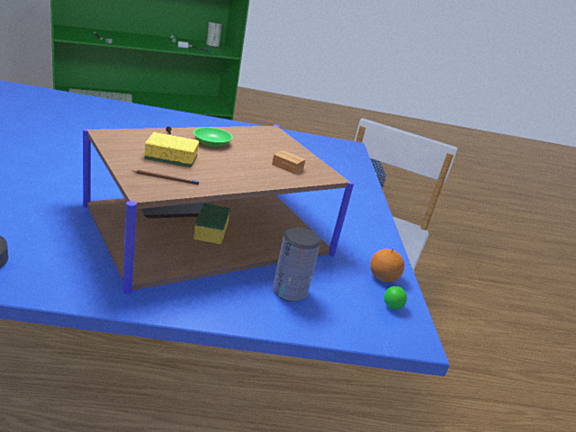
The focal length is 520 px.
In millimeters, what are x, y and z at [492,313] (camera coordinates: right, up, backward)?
(1037, -495, -2648)

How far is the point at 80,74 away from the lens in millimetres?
2639

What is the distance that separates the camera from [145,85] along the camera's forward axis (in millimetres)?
2784

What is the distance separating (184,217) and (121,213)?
12.8 centimetres

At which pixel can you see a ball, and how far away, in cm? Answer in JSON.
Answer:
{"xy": [395, 298], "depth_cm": 95.4}

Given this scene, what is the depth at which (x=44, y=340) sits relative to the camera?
195.2cm

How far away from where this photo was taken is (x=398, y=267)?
3.349ft

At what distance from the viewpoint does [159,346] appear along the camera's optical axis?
2.035 meters

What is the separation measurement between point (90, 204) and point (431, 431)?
1491mm

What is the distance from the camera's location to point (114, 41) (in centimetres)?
240.7

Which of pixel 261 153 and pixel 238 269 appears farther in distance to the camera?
pixel 261 153

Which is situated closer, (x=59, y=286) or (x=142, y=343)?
(x=59, y=286)

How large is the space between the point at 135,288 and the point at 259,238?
0.958 feet

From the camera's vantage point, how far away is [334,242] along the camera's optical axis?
3.570ft

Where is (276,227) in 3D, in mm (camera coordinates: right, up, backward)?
(-25, -25, -1144)

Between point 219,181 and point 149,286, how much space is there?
219 mm

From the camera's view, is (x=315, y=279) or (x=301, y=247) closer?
(x=301, y=247)

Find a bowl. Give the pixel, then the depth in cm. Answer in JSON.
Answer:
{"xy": [212, 136], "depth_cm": 109.4}

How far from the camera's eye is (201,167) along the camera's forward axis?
0.962 m

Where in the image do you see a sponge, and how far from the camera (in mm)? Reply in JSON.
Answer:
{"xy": [211, 223], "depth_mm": 1029}
